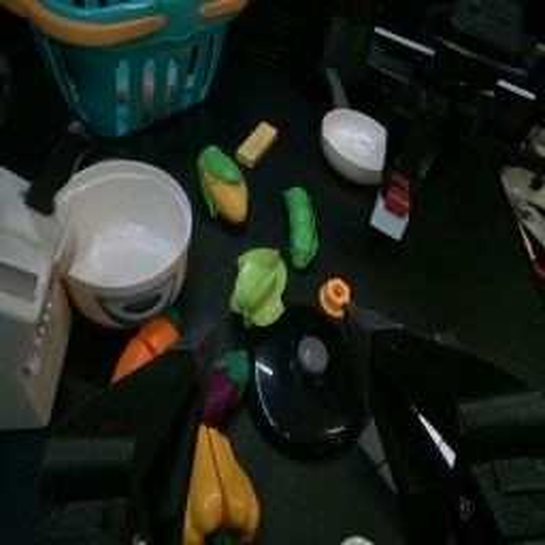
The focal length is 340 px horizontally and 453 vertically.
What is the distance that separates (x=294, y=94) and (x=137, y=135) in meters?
0.27

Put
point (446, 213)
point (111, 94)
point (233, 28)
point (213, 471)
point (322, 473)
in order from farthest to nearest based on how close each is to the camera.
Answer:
point (233, 28) > point (446, 213) > point (111, 94) > point (322, 473) > point (213, 471)

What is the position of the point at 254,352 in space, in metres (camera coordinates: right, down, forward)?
(-0.017, 0.050, 0.290)

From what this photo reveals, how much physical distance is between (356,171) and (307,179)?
0.07 m

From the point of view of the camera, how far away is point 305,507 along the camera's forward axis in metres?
0.25

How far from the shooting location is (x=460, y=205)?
0.50m

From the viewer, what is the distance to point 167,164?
16.06 inches

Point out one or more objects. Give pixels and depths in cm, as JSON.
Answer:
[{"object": "black pot lid", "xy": [309, 394], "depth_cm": 27.9}]

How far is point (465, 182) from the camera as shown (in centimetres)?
54.1

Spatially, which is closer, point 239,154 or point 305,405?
point 305,405

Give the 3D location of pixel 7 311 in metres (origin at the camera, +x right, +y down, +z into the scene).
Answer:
(-0.142, 0.015, 0.176)

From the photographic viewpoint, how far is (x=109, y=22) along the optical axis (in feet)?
1.00

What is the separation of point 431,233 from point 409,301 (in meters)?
0.11

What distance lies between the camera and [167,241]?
338 millimetres

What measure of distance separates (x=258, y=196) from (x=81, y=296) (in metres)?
0.22

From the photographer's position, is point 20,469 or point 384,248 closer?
point 20,469

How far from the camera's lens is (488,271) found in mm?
439

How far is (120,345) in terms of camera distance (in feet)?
0.93
